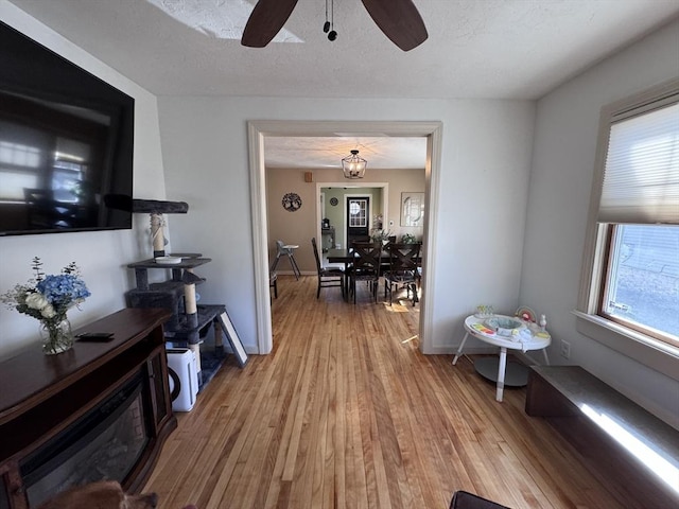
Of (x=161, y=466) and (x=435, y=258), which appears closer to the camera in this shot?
(x=161, y=466)

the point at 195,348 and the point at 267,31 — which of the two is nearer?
the point at 267,31

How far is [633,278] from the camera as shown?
168 centimetres

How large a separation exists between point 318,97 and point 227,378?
253cm

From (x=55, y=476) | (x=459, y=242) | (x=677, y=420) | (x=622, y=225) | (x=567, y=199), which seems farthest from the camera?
(x=459, y=242)

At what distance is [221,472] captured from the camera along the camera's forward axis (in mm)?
1477

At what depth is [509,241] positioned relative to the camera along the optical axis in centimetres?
257

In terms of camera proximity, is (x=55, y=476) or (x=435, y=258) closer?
(x=55, y=476)

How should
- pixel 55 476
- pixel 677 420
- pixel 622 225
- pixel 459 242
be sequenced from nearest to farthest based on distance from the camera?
1. pixel 55 476
2. pixel 677 420
3. pixel 622 225
4. pixel 459 242

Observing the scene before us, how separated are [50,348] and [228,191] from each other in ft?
5.31

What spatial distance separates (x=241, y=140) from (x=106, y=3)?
1118 millimetres

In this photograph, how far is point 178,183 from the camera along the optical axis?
2416mm

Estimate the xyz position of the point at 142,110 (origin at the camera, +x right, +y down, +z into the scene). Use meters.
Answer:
(-1.56, -1.14, 2.16)

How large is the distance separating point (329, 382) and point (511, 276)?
1973 mm

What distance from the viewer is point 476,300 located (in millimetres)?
2654

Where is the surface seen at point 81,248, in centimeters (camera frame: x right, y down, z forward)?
(-155, -3, 163)

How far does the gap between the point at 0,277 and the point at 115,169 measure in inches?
30.5

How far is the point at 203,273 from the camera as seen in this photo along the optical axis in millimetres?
2564

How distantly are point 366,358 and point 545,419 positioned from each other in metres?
1.38

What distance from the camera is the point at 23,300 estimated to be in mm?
1086

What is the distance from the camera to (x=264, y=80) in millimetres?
2045

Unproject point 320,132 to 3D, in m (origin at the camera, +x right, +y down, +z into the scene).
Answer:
(-0.16, -1.08, 2.39)

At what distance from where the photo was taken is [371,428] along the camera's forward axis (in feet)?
5.80
